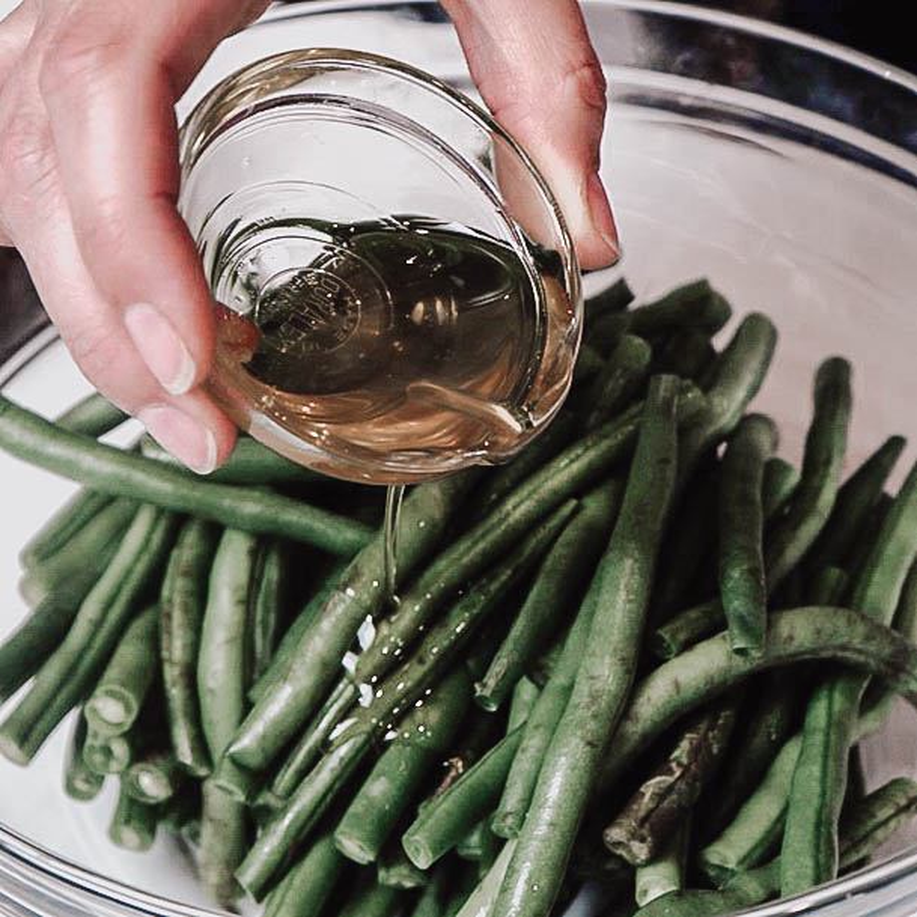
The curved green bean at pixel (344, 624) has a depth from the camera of 32.6 cm.
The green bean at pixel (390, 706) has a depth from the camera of 32.2 cm.
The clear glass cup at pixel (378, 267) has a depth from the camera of 31.9 cm.
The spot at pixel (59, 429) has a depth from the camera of 35.2 cm.
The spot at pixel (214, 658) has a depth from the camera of 33.1 cm.
